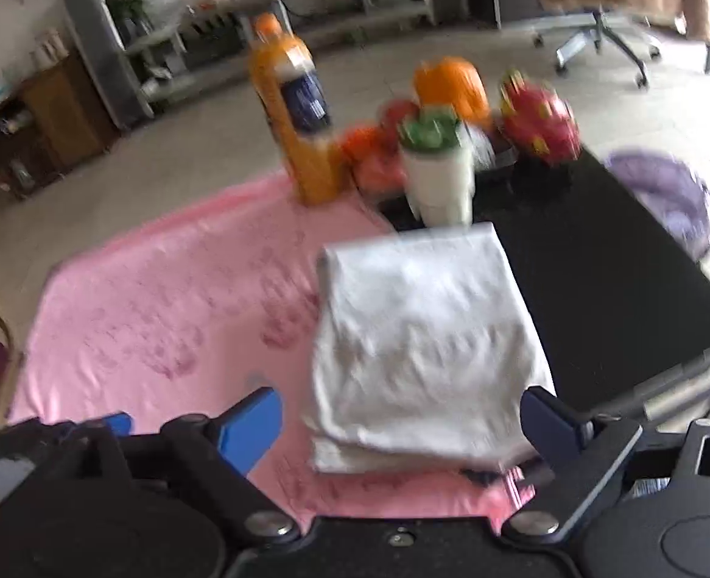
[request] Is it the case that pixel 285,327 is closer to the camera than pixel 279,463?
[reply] no
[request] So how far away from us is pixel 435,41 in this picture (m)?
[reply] 2.027 meters
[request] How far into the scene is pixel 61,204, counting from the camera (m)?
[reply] 1.961 meters
